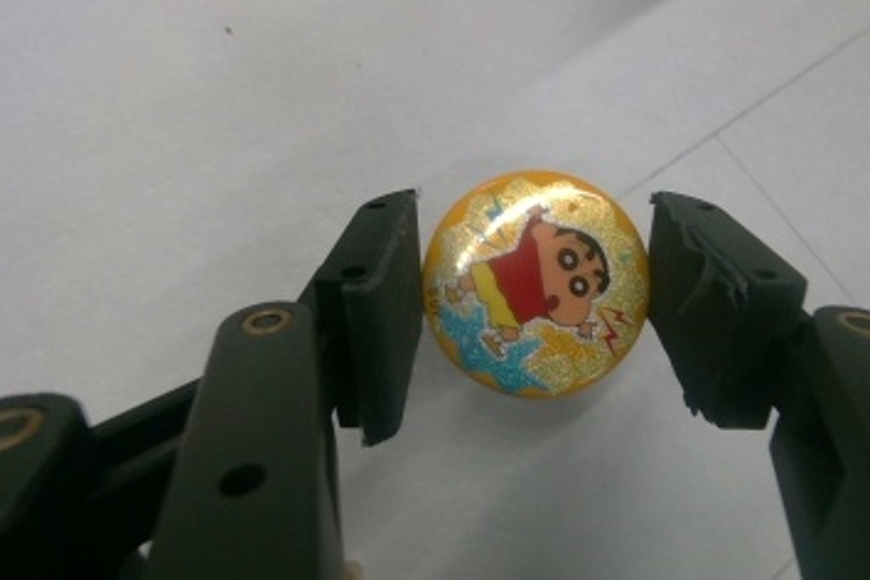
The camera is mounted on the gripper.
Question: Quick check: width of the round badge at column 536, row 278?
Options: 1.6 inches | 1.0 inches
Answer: 1.6 inches

